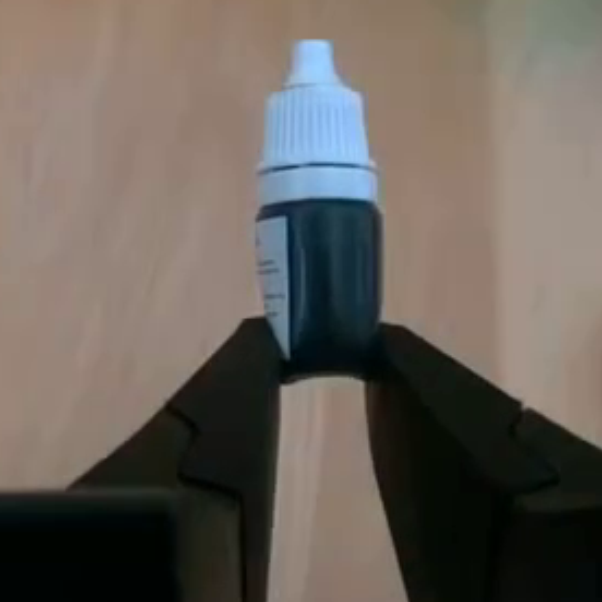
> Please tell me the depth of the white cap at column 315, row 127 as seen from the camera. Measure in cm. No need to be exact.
In camera coordinates, the white cap at column 315, row 127 has a depth of 10 centimeters.
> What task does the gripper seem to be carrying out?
The gripper seems to be grasping and holding a small dropper-style bottle.
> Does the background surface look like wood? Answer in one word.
Yes
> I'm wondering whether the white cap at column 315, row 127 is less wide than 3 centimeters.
yes
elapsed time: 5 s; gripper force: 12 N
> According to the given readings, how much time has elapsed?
The elapsed time is 5 s.
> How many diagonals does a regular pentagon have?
A regular pentagon has five diagonals.
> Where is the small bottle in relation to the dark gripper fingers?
The small bottle is between the tips of the two dark gripper fingers.
